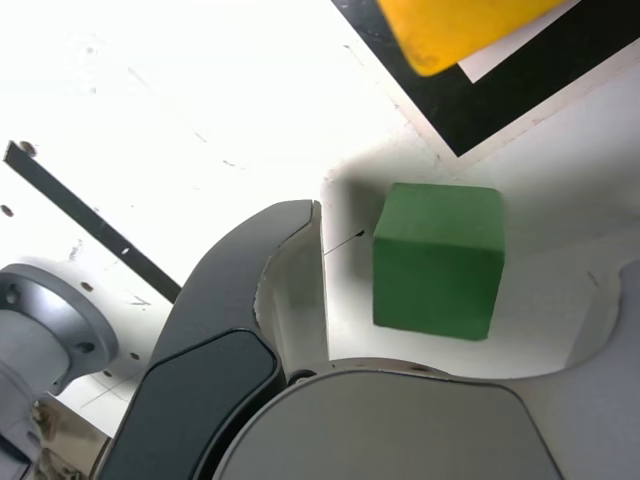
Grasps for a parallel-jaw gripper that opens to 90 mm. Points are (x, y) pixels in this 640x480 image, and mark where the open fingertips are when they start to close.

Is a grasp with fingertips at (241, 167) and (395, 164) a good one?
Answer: No

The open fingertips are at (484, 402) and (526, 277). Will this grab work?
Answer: No

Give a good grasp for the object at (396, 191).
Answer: [[357, 234], [525, 252]]

